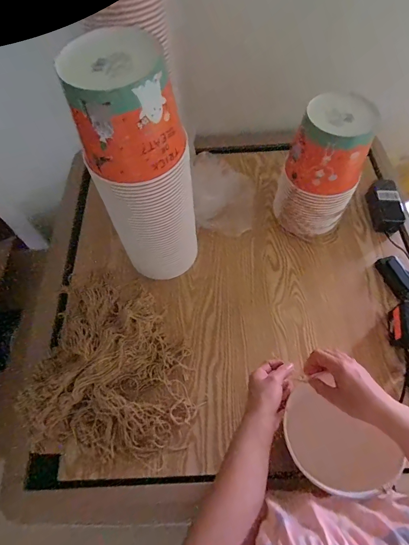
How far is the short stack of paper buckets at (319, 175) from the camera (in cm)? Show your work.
Endpoints: (353, 93), (297, 236)
True size ≈ 32.3 cm
Size in pixels = √((353 − 297)² + (236 − 93)²) = 154 px
Focal length ≈ 310 px
Depth = focal length × true size / size in pixels = 310 × 32.3 / 154 = 65.0 cm
